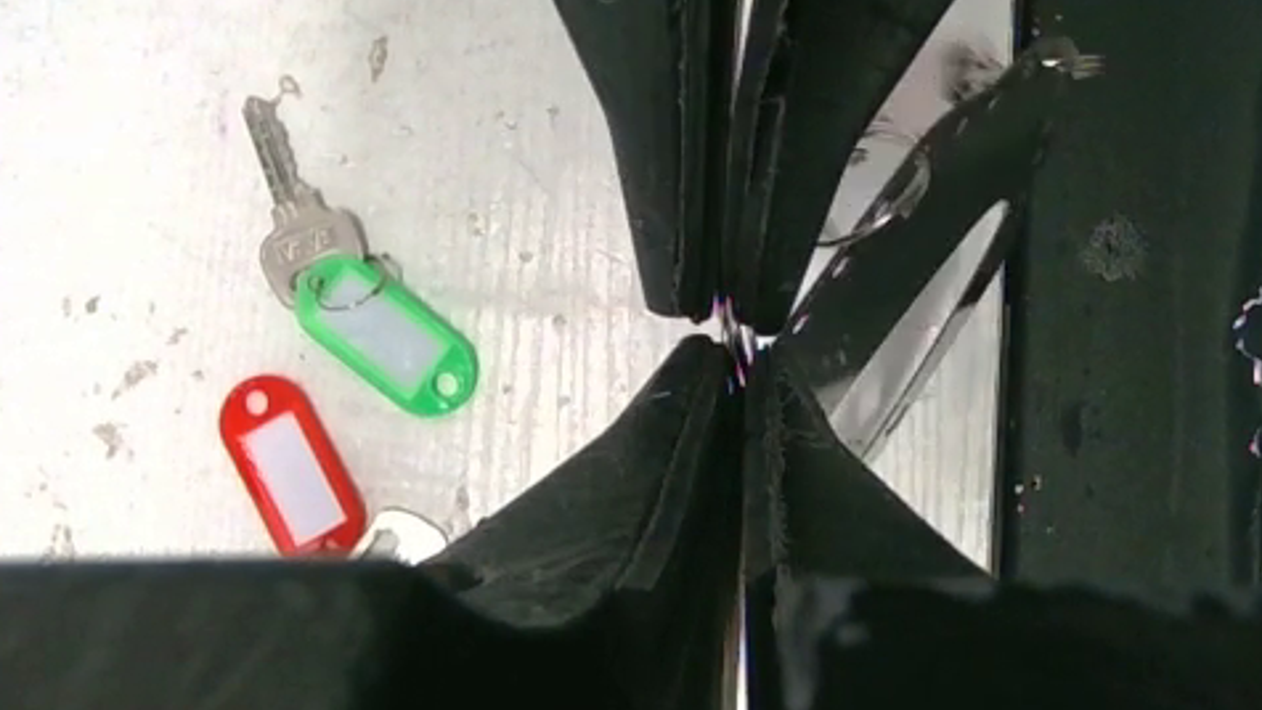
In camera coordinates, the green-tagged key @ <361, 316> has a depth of 27.7 centimetres.
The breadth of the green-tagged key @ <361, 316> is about 2.3 centimetres.
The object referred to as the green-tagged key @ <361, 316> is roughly 5.0 centimetres long.
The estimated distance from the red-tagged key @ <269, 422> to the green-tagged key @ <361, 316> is 3.4 centimetres.
